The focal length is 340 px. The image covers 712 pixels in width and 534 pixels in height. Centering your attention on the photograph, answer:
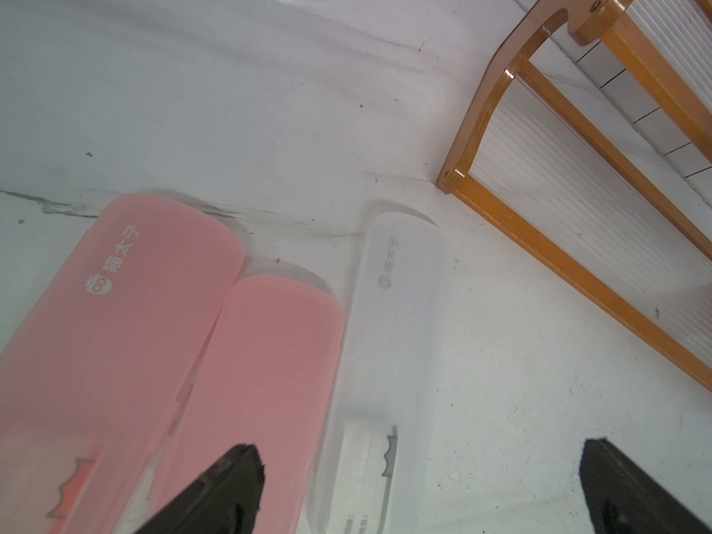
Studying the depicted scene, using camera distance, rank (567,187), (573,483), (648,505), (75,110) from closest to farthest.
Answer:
(648,505)
(75,110)
(573,483)
(567,187)

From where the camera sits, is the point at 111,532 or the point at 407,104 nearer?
the point at 111,532

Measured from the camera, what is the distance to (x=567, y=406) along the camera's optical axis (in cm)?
29.8

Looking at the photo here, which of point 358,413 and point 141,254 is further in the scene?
point 358,413

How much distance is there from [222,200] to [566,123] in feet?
1.195

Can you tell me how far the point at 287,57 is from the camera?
10.74 inches

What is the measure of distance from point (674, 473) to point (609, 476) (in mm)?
422

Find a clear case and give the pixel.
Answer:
(393, 336)

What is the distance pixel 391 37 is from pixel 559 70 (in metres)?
0.233

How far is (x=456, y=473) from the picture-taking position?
0.254 meters

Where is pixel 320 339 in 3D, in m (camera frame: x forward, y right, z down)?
(0.234, -0.021, 0.045)

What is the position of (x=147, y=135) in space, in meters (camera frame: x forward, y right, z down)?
(0.234, -0.126, -0.077)

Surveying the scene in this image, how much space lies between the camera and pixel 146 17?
246mm

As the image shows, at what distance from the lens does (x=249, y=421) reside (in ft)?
0.697

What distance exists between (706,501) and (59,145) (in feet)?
2.188

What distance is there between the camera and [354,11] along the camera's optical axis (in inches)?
11.88

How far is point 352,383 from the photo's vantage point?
9.56 inches

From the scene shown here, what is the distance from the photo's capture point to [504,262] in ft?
1.000
